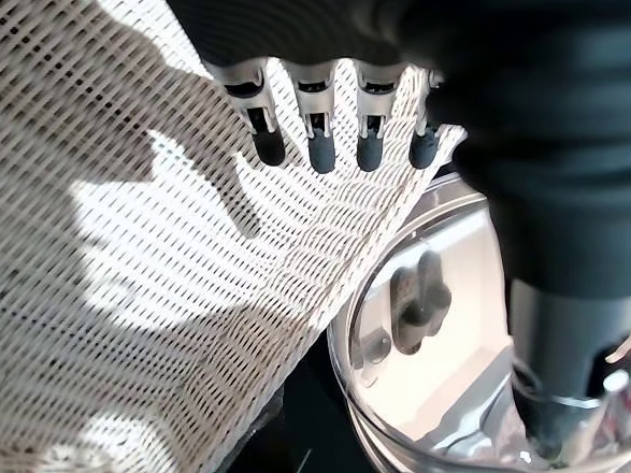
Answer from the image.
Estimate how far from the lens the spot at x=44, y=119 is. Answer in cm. Approx. 16.9 centimeters
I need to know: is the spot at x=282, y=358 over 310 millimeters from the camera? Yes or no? No
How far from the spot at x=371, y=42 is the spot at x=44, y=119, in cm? Approx. 17.0 centimeters
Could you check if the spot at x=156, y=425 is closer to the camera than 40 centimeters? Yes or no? Yes
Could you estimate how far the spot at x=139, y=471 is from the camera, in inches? Approx. 8.3 inches
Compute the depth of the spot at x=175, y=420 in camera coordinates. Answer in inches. Approx. 8.8 inches
